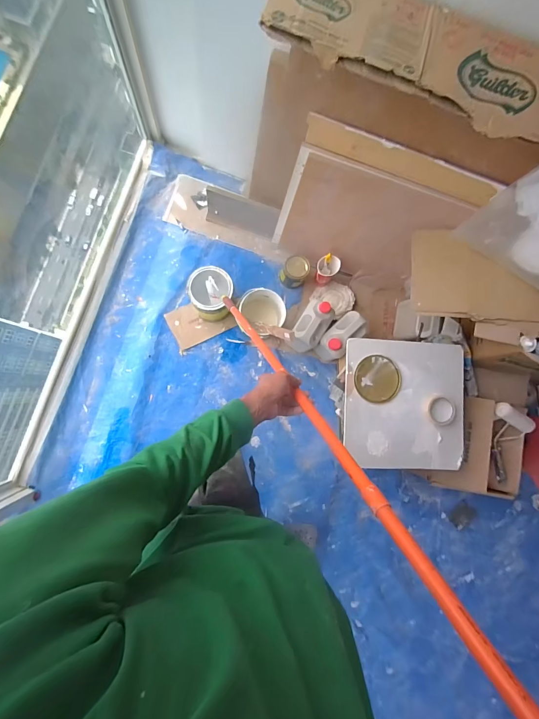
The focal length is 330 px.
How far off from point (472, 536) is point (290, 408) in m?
1.402

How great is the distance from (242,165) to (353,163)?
25.73 inches

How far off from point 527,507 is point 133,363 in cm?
187.8

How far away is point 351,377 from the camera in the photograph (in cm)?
111.0

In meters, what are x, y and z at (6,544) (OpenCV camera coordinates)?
(-0.148, 0.103, 0.188)

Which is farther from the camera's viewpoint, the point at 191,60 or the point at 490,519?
the point at 490,519

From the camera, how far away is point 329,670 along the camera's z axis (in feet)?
1.007

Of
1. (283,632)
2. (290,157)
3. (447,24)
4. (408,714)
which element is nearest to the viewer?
(283,632)

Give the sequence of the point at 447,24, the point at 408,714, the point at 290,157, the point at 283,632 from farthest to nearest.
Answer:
the point at 408,714 → the point at 290,157 → the point at 447,24 → the point at 283,632

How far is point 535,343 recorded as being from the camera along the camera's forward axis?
3.339 ft

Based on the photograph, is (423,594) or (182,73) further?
(423,594)

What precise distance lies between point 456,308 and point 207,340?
933 millimetres

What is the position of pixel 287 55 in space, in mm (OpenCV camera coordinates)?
(45, -786, 848)

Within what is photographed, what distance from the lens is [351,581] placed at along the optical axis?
142.8cm

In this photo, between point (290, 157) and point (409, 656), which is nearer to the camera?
point (290, 157)

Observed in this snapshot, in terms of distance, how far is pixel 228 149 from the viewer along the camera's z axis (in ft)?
4.734

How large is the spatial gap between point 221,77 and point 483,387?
1.526 metres

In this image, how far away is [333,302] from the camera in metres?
1.479

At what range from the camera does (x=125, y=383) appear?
137.7cm

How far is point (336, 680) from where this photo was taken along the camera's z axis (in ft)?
0.992

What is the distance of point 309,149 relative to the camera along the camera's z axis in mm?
1009

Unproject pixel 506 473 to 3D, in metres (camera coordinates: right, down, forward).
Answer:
(0.929, 0.445, 1.334)

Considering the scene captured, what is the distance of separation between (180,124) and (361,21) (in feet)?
3.046
